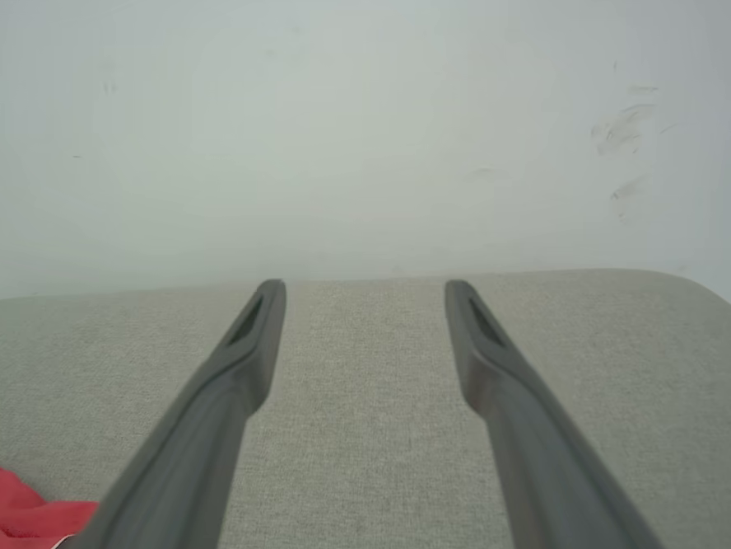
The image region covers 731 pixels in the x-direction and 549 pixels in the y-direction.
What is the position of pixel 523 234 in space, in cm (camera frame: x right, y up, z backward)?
(25.2, 6.5, -64.1)

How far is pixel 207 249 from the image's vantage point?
0.705 meters

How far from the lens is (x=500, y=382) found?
0.075 metres

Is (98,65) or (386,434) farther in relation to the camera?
(98,65)

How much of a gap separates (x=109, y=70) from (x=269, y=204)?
30.2 cm

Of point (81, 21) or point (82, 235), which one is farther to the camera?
point (82, 235)

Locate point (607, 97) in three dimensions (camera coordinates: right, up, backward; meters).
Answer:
(0.326, 0.239, -0.532)

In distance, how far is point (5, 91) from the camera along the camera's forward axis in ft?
1.973

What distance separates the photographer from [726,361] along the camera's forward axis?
321mm

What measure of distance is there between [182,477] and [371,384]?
0.276m

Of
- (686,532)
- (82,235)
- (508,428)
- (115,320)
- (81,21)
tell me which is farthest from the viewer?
(82,235)

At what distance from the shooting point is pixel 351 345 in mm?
374

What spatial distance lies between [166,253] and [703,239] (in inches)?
35.08

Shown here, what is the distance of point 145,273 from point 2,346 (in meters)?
0.303

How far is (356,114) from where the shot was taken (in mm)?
574

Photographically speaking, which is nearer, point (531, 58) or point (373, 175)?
point (531, 58)

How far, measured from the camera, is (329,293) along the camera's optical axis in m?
0.477

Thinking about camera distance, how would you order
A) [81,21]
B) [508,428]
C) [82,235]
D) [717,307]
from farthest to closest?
1. [82,235]
2. [81,21]
3. [717,307]
4. [508,428]

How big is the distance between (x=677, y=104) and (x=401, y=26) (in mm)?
384

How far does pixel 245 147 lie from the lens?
0.611m

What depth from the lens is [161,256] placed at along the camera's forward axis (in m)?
0.720

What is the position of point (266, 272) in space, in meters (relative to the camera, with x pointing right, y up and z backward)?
(-0.179, 0.005, -0.719)

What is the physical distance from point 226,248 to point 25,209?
0.383 meters
